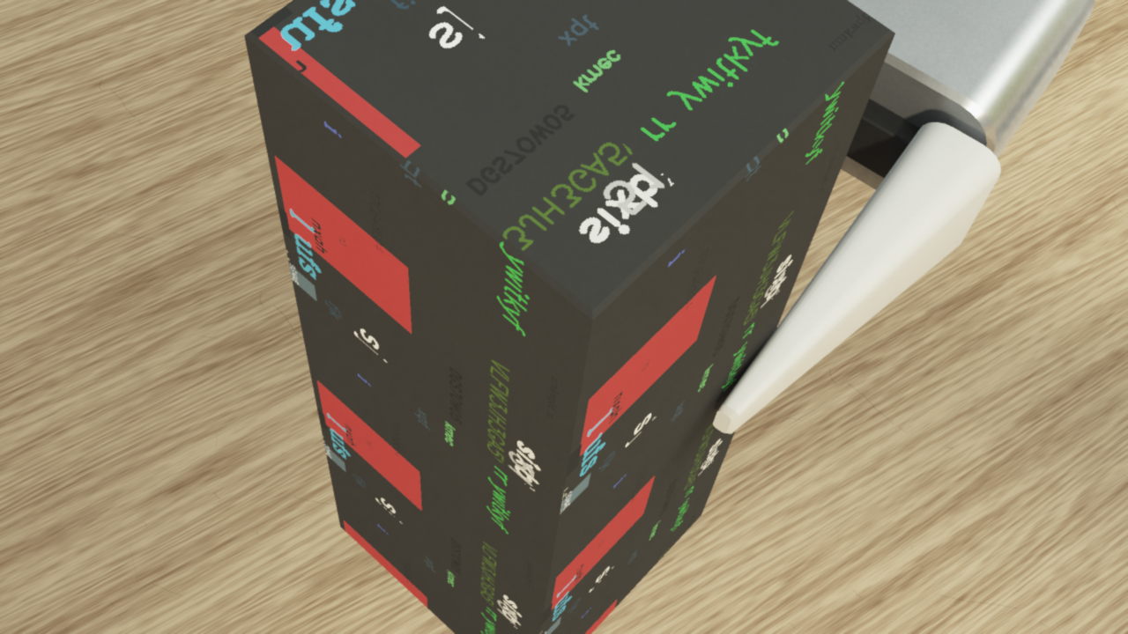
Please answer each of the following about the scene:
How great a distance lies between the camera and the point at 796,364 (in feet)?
0.985

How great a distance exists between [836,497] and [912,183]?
1.183 ft

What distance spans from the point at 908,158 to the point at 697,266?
0.113 m

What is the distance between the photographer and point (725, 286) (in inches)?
9.51

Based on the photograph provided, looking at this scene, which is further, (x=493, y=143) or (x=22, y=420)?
(x=22, y=420)

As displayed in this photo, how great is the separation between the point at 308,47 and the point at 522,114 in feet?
0.108

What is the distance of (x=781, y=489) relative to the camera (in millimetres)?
653

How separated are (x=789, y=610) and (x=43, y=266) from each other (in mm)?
414

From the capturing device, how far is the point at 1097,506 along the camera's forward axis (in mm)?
647

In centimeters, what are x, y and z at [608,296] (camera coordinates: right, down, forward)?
(0.6, -0.3, 19.4)

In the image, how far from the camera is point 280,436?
67.3cm

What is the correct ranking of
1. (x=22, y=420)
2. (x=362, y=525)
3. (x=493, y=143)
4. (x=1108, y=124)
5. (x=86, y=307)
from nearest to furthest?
1. (x=493, y=143)
2. (x=362, y=525)
3. (x=22, y=420)
4. (x=86, y=307)
5. (x=1108, y=124)

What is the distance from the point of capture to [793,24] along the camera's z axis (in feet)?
0.721

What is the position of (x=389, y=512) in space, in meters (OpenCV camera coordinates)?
(-0.041, 0.046, 0.340)

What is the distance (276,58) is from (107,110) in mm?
655

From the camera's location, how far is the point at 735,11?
0.723 feet

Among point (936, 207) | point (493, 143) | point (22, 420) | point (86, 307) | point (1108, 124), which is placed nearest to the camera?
point (493, 143)

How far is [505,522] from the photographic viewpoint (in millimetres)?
281

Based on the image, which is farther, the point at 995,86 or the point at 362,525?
the point at 362,525

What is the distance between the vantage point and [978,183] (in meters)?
0.312

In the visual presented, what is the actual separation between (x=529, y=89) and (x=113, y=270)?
57.8 cm

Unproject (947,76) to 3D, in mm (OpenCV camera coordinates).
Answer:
(85, -53, 319)
